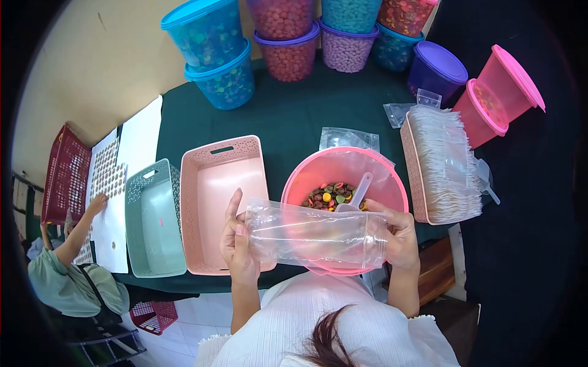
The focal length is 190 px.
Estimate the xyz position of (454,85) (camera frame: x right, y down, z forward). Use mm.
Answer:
(519, -310, 405)

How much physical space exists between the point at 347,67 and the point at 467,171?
1.688 feet

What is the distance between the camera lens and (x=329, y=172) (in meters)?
0.473

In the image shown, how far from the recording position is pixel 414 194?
0.436 meters

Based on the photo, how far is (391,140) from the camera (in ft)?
1.650

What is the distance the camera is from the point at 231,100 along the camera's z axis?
0.524 m

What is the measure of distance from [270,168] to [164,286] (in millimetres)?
499

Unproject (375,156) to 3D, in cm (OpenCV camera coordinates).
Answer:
(13.2, -3.7, 30.5)

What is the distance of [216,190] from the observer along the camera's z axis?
18.66 inches

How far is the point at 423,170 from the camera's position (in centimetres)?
38.6

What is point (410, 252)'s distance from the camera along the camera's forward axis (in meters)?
0.189

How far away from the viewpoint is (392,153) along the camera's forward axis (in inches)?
19.32

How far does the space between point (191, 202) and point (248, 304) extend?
1.051 feet

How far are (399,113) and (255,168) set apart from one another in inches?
18.83

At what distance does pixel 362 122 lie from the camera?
52.5cm

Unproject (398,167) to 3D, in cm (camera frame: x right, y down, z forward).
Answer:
(28.3, -3.0, 47.9)

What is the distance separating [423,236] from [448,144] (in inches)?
10.70
